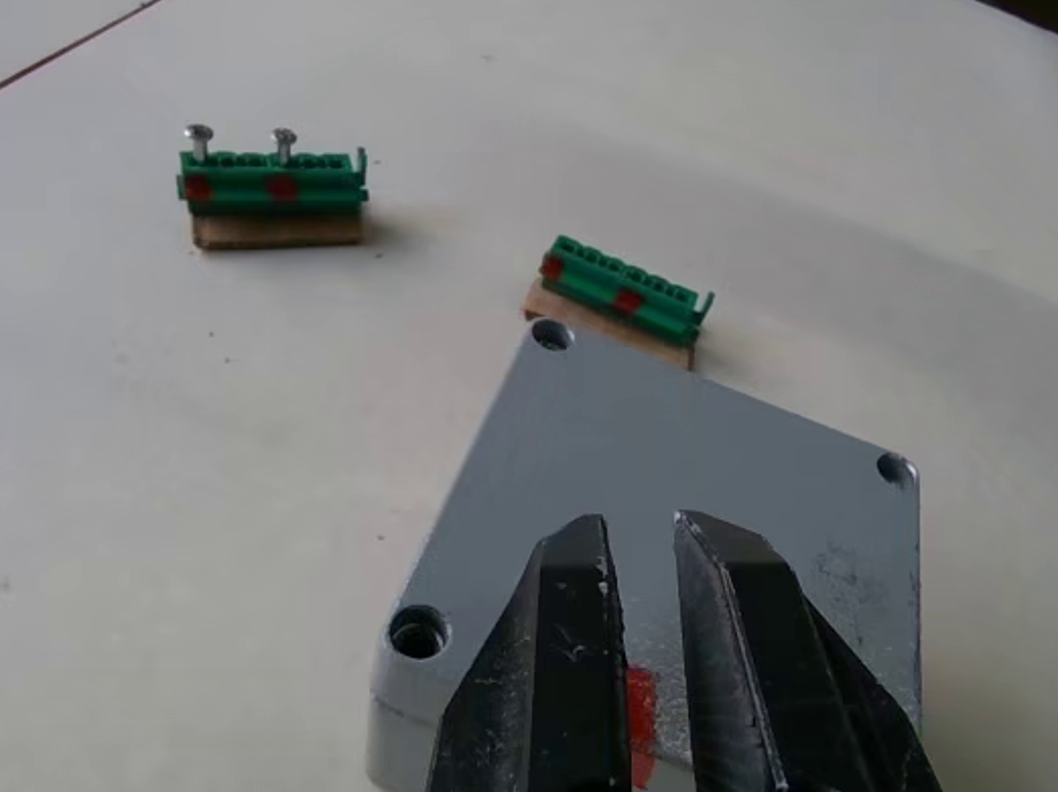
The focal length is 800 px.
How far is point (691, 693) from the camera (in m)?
0.084
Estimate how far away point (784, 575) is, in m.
0.077
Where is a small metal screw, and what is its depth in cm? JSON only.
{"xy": [197, 133], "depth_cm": 20.1}
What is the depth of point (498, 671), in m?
0.072
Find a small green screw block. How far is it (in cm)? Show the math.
Pixel: (577, 273)
Edge pixels: (542, 260), (701, 321)
Size in pixels = √((701 - 542)² + (321 - 260)²) = 170 px
Real size ≈ 4.8 cm
Distance from the camera = focal length · real size / size in pixels = 800 · 4.8 / 170 = 22.6 cm
